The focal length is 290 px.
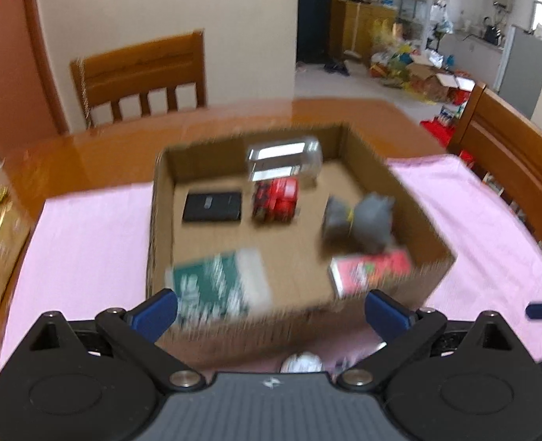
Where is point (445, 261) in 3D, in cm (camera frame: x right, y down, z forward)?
(14.4, 3.3, 20.9)

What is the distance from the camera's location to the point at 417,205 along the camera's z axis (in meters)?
0.260

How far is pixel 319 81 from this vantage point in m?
2.762

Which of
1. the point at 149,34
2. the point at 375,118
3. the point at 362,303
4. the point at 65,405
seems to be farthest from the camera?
the point at 149,34

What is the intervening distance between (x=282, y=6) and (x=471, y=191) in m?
1.823

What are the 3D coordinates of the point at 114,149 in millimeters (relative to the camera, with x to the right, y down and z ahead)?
(-284, -129, 469)

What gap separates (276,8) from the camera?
1.579 metres

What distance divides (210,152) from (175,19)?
174.1cm

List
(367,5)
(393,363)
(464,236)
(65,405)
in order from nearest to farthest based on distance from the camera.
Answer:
(65,405) < (393,363) < (464,236) < (367,5)

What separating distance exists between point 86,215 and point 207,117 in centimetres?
30.5

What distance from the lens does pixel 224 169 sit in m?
0.380

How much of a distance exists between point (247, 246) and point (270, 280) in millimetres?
47

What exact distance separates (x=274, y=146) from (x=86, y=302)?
0.935ft

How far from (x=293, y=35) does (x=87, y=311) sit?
6.748 ft

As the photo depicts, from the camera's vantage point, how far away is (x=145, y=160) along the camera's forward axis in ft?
1.450

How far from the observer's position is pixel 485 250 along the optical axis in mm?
311

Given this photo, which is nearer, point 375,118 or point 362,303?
point 362,303

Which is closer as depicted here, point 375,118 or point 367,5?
point 375,118

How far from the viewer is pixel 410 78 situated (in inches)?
107.23

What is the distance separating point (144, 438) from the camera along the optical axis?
0.040 m

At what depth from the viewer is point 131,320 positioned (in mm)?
94

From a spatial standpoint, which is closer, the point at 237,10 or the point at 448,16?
the point at 237,10

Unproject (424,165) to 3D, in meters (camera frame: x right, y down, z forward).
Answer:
(0.254, -0.091, 0.434)
